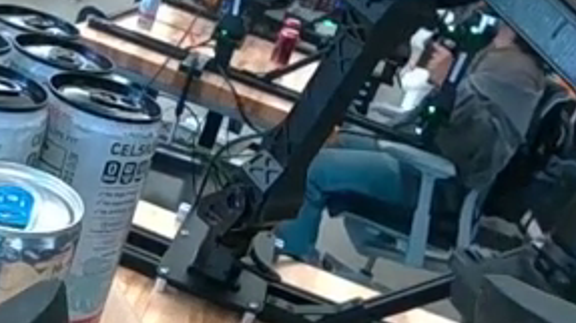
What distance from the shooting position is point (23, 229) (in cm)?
21.6

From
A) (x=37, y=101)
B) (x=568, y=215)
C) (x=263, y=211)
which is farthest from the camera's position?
(x=263, y=211)

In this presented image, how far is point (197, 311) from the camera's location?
721 mm

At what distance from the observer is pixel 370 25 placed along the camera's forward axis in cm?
60.1

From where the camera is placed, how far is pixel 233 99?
67.26 inches

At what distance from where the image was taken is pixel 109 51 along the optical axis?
1.741 meters

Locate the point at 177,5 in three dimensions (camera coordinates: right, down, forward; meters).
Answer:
(-0.377, -0.525, 2.195)

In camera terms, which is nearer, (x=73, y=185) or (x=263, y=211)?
(x=73, y=185)

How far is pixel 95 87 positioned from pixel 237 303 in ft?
1.553

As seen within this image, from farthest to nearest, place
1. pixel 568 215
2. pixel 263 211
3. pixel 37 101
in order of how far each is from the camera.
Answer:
pixel 263 211
pixel 568 215
pixel 37 101

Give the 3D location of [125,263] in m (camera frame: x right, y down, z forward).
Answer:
(-0.194, 0.122, 0.752)

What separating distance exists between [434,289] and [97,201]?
0.535 metres

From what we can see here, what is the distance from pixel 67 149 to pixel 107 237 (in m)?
0.045

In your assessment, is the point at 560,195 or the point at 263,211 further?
the point at 263,211

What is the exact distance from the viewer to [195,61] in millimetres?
1798

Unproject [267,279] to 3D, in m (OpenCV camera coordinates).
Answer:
(-0.026, 0.143, 0.781)

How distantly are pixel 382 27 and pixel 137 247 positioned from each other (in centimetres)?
39.1

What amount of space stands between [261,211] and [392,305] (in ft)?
0.630

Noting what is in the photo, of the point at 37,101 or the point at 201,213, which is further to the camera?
the point at 201,213

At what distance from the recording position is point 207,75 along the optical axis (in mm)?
1770

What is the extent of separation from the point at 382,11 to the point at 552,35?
14.2 cm

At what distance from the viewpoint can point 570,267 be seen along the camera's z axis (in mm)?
501

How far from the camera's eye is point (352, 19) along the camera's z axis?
0.618m
